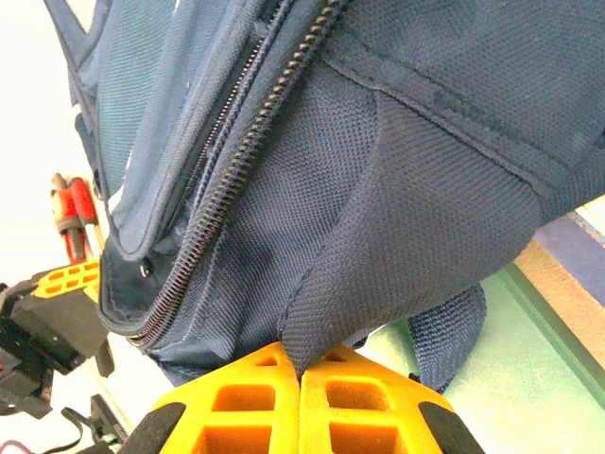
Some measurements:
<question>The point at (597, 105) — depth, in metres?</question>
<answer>About 0.078 metres.</answer>
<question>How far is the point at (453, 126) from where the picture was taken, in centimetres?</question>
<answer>Its depth is about 7.1 centimetres.</answer>
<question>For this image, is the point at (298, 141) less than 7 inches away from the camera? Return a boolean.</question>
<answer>True</answer>
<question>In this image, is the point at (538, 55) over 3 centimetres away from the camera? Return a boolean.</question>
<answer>True</answer>
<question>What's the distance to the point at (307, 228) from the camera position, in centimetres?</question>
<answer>I'd estimate 8.6 centimetres.</answer>
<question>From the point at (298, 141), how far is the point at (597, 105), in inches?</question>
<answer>Around 2.5 inches, point to point.</answer>
